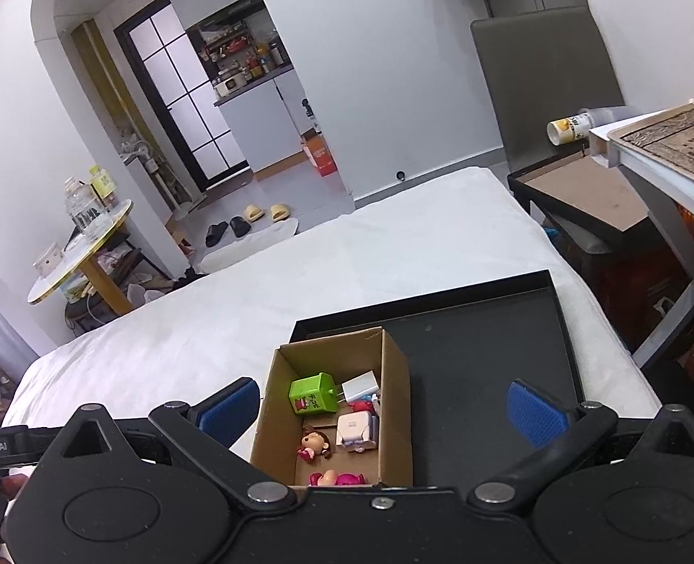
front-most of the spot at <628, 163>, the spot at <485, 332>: the spot at <628, 163>
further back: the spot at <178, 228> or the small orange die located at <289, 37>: not in frame
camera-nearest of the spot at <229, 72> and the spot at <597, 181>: the spot at <597, 181>
